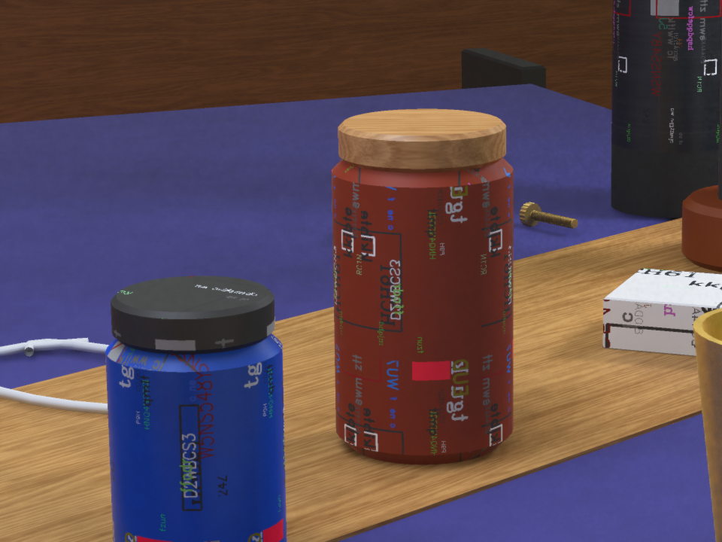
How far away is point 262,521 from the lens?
2.725 ft

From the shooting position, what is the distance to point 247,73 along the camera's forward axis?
4.945m

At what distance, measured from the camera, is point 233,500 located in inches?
32.31

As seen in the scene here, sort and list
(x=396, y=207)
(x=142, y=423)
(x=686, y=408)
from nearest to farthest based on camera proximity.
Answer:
(x=142, y=423) < (x=396, y=207) < (x=686, y=408)

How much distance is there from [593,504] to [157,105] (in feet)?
13.141

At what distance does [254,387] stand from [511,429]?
0.196 metres

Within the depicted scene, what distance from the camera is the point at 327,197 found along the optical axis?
1510mm

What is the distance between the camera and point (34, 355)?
1145mm

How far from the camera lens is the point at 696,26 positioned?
1399mm

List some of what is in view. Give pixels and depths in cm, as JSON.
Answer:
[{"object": "bolt", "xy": [535, 215], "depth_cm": 140.8}]

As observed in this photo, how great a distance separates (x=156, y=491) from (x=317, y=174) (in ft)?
2.564

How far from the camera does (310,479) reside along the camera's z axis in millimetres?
948

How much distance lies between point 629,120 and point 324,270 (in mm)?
234

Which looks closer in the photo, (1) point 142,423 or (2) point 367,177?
(1) point 142,423

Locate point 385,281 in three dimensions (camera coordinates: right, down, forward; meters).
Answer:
(0.010, 0.004, 0.944)

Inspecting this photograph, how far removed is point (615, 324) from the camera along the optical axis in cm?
113.0

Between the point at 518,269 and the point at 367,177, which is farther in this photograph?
the point at 518,269

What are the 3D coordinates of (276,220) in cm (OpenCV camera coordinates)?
(-5.2, -3.1, 144.4)
